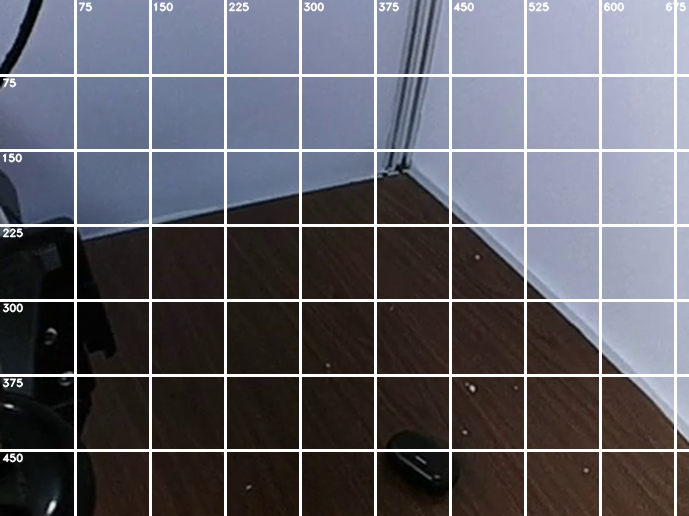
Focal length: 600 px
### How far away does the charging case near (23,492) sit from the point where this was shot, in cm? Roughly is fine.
12 centimetres.

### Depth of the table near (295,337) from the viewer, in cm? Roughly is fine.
59 centimetres.

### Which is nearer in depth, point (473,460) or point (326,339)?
Point (473,460).

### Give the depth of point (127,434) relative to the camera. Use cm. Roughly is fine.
47 centimetres.

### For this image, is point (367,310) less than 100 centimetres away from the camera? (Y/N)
Y.

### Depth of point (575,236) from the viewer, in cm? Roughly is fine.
68 centimetres.

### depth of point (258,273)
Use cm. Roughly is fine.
65 centimetres.

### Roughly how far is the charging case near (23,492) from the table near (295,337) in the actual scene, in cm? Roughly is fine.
47 centimetres.

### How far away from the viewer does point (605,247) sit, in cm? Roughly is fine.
64 centimetres.

